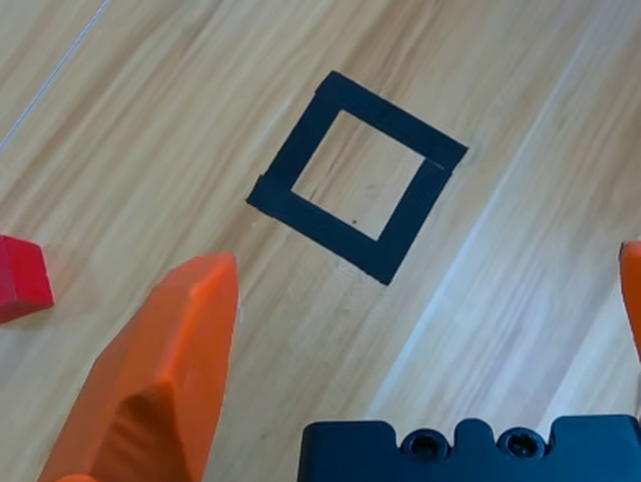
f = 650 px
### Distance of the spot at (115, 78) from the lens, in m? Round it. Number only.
0.43

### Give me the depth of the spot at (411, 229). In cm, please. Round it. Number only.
40

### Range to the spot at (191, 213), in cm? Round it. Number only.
41

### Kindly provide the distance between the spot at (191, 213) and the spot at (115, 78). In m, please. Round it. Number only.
0.10

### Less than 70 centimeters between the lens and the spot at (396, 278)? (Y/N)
Y

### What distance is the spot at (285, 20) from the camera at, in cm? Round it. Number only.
43

